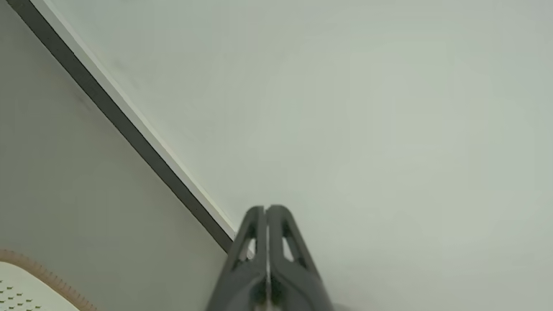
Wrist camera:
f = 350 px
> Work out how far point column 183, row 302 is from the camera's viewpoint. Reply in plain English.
Depth: 706 millimetres.
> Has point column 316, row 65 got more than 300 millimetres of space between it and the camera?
yes
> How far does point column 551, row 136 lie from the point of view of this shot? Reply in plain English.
Depth: 651 millimetres.
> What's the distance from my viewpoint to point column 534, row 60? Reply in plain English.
Point column 534, row 60 sits about 585 millimetres away.
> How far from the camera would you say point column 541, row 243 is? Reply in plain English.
Somewhere near 788 millimetres.
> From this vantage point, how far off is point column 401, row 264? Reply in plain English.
Around 873 millimetres.
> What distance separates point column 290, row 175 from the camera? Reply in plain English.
Roughly 760 millimetres from the viewpoint.
